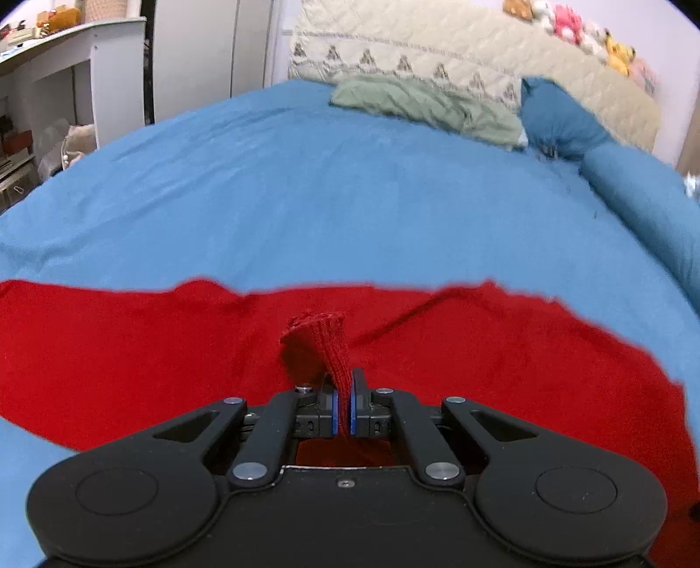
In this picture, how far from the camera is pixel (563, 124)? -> 87.9 cm or so.
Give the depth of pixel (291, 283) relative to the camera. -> It's roughly 25.2 cm from the lens.
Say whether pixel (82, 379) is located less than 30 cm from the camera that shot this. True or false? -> True
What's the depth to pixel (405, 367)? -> The camera is 21.1 cm from pixel (405, 367).
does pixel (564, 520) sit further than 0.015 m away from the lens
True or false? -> True
